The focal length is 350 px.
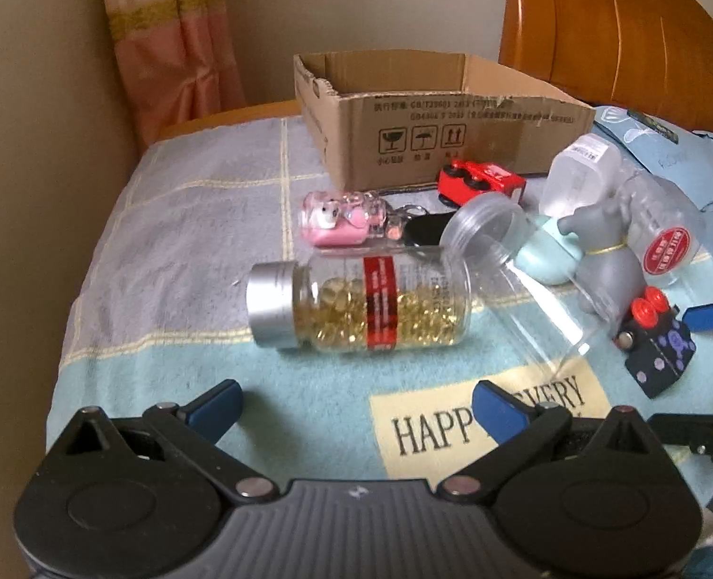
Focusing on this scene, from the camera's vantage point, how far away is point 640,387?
0.14m

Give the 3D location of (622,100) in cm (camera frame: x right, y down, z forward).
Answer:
(80.5, -58.5, 72.4)

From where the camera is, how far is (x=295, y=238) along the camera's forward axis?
0.732 ft

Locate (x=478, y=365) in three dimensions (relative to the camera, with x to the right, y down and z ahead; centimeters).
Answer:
(5.9, 3.6, 16.1)

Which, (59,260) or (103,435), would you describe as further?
(59,260)

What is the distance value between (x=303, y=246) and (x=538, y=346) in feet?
0.49

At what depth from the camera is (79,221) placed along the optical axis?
42.6 cm

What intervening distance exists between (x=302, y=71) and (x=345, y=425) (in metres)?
0.31

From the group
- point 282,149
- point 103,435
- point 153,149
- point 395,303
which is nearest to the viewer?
point 103,435

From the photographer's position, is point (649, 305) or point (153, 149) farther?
point (153, 149)

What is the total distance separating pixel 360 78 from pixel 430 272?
372 millimetres

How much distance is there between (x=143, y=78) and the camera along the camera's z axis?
19.24 inches

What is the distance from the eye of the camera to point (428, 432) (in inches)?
5.46

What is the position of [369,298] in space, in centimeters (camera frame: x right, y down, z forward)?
(0.5, 0.4, 14.1)

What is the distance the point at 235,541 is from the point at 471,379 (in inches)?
5.31

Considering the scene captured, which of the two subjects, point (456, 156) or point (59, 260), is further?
point (59, 260)

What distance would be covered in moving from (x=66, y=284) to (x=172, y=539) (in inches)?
20.85

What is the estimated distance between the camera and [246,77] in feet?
2.62

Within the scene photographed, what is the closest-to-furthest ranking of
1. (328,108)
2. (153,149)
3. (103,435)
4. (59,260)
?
(103,435)
(328,108)
(153,149)
(59,260)

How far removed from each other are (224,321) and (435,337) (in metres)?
0.11

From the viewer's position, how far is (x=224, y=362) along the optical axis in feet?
0.53

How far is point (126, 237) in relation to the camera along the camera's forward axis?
0.736 feet

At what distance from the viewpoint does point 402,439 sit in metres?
0.14
